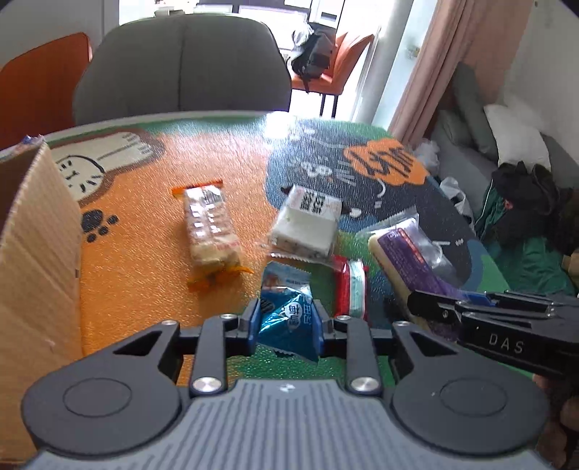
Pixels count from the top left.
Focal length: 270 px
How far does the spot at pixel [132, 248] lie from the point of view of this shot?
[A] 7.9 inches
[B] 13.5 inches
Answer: [A] 7.9 inches
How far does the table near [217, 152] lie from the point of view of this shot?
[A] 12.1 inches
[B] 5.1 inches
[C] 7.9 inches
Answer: [A] 12.1 inches
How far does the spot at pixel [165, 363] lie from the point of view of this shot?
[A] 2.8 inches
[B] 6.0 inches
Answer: [A] 2.8 inches
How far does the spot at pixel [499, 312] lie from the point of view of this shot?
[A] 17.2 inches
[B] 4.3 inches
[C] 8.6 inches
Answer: [B] 4.3 inches
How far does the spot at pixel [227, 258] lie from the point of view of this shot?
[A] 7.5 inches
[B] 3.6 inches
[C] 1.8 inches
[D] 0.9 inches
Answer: [A] 7.5 inches
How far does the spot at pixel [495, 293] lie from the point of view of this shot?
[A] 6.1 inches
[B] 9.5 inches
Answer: [A] 6.1 inches
